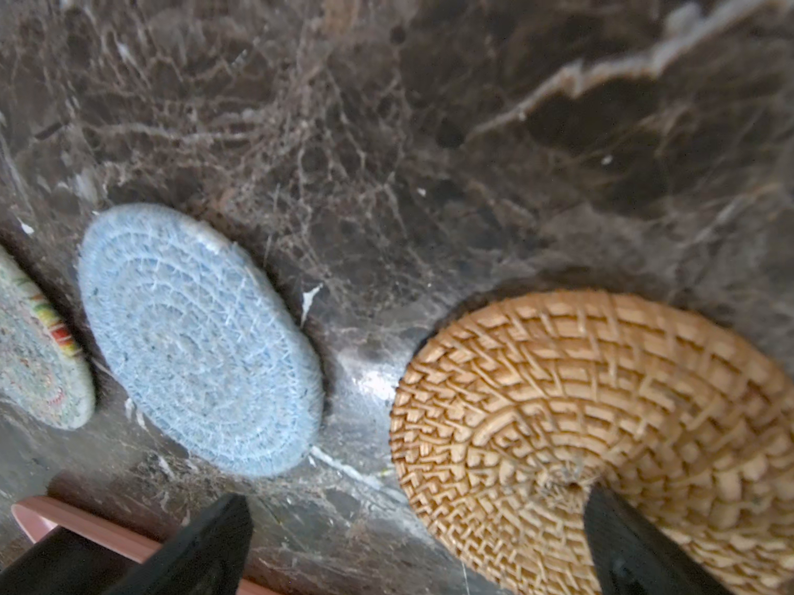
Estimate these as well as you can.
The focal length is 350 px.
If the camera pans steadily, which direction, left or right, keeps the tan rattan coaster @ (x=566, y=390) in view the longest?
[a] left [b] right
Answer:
b
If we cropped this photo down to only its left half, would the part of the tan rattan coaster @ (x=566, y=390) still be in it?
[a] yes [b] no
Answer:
b
